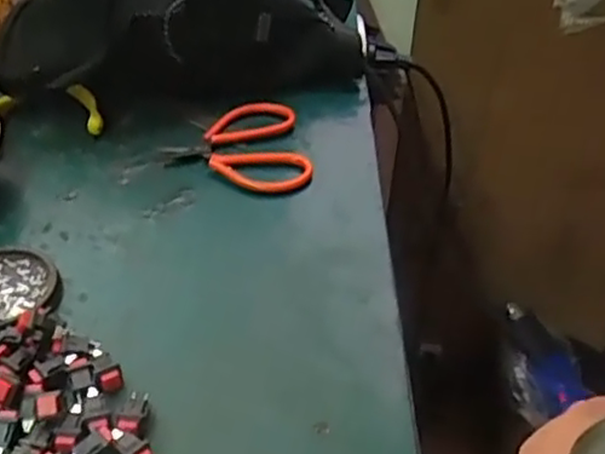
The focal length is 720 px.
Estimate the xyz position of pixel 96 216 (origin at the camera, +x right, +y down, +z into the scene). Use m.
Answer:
(-0.138, -0.007, 0.478)

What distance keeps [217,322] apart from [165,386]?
5.0 centimetres

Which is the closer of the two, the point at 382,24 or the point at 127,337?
the point at 127,337

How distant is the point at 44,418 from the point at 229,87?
32.8 centimetres

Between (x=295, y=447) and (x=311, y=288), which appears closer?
(x=295, y=447)

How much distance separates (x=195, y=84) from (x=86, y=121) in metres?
0.096

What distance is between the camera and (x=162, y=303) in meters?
0.420

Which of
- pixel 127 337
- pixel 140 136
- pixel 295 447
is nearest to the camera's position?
pixel 295 447

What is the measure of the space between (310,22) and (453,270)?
1.841 ft

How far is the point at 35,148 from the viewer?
0.528 metres

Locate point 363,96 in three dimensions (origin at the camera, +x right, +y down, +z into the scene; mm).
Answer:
(50, -107, 590)

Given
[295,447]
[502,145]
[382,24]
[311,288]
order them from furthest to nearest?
[502,145] > [382,24] > [311,288] > [295,447]

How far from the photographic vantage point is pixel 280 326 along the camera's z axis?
0.417m

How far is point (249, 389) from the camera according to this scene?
0.381 m

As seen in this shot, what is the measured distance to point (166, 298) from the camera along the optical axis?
0.424m

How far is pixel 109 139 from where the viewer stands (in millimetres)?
533

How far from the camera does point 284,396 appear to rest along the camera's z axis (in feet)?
1.256

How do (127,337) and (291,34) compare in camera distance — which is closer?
(127,337)

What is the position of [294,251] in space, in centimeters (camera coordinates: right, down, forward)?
(-0.5, 1.6, 46.5)

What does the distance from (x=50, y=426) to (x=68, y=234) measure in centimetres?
14.9

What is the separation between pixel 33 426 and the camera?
352 millimetres

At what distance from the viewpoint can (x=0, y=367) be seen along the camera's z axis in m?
0.372

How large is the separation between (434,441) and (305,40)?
780mm
